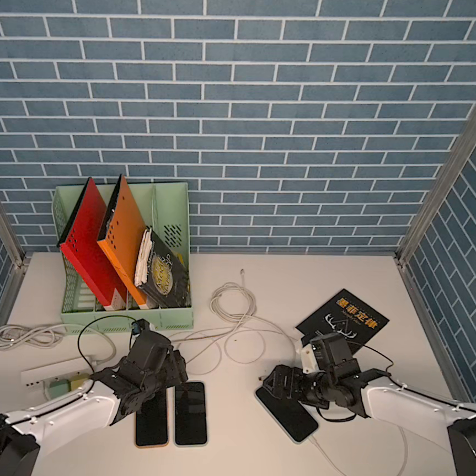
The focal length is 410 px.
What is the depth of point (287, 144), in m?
0.989
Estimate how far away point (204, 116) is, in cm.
93.6
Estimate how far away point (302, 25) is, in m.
0.791
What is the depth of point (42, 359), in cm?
99.7
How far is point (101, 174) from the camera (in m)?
1.059
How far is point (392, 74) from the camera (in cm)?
86.7
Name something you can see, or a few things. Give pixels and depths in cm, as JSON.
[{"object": "grey power strip cord", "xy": [44, 333], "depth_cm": 99.3}, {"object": "red folder", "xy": [80, 243], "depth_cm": 86.6}, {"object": "black book in organizer", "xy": [161, 278], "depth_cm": 99.5}, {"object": "orange folder", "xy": [123, 224], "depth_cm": 89.7}]
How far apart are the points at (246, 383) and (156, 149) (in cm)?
60.4
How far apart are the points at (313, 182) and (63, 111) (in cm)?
64.0
